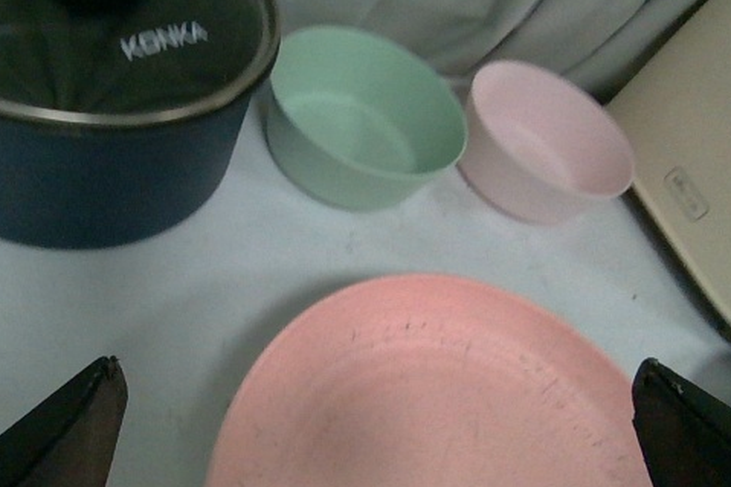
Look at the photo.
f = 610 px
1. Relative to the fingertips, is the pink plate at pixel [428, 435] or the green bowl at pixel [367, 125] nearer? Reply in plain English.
I'd say the pink plate.
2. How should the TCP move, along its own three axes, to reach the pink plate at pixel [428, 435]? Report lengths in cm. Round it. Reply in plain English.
Move 4 centimeters to the right, 14 centimeters down and 11 centimeters forward.
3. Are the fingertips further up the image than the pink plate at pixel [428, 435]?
Yes.
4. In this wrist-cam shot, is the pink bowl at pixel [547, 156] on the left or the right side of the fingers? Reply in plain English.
That's right.
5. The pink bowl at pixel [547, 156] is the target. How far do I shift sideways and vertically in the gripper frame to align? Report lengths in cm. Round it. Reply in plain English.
The sideways and vertical offset from the gripper's axis to the pink bowl at pixel [547, 156] is 17 centimeters to the right and 10 centimeters down.
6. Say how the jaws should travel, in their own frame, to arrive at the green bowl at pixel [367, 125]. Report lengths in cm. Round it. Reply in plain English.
The TCP reaches the green bowl at pixel [367, 125] after a tool-frame translation of 3 centimeters to the right, 7 centimeters down and 30 centimeters forward.
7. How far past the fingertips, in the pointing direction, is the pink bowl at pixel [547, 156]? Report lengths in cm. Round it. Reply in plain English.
Looks like 34 centimeters.
